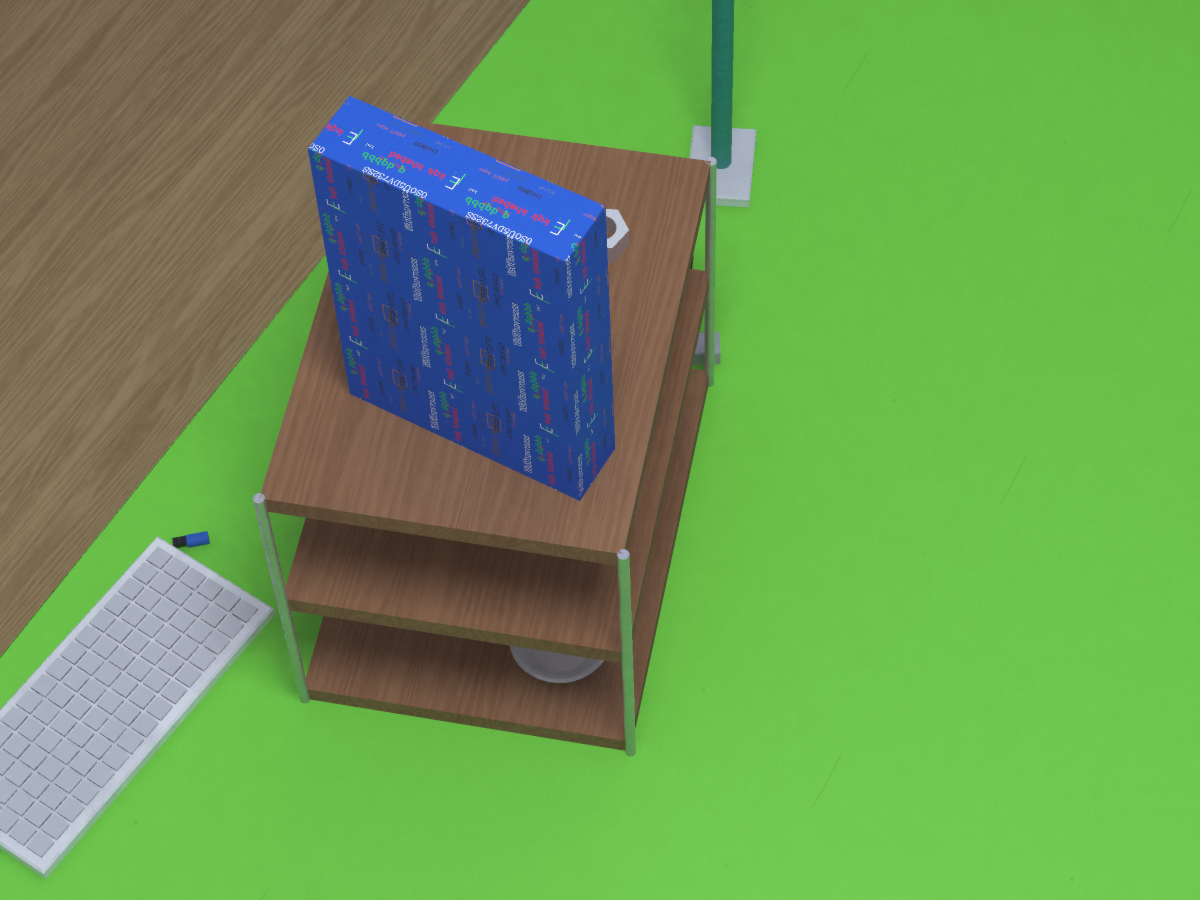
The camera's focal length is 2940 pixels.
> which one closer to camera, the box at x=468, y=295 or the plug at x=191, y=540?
box
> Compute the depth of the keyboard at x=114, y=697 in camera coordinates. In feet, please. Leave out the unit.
8.1
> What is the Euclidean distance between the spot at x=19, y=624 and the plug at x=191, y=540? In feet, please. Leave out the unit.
2.7
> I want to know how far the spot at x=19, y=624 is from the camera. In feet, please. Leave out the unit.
10.9
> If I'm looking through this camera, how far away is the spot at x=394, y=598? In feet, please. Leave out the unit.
7.7
